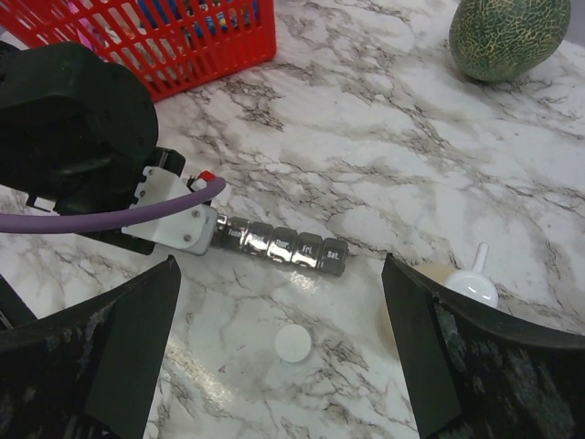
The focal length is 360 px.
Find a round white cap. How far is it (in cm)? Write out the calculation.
Location: (293, 338)
Edge pixels: (293, 325), (293, 362)
Size in the image = 362 - 325 = 37 px
Physical size ≈ 3.8 cm
Distance from the camera = focal length × physical size / size in the image = 360 × 3.8 / 37 = 37.0 cm
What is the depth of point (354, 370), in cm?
36.7
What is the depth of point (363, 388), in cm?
36.0
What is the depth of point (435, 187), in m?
0.425
